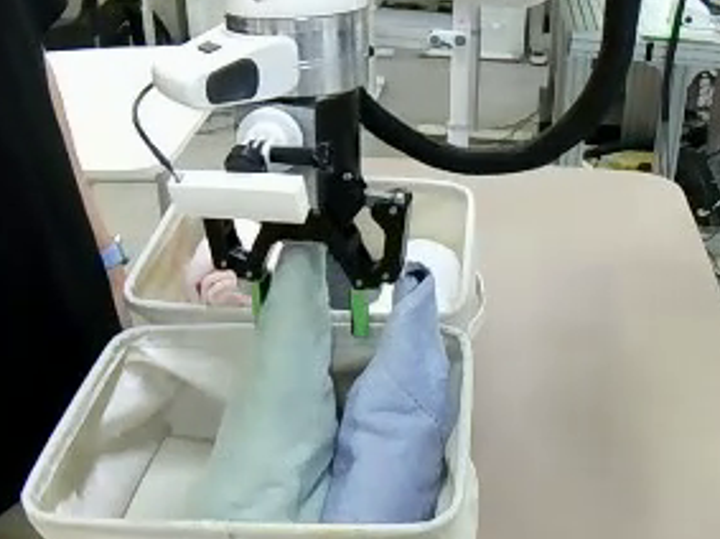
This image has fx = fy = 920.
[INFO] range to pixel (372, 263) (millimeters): 603
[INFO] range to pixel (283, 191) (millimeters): 481
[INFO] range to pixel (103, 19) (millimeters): 3712
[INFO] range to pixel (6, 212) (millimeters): 702
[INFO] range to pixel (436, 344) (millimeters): 629
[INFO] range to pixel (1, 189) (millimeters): 692
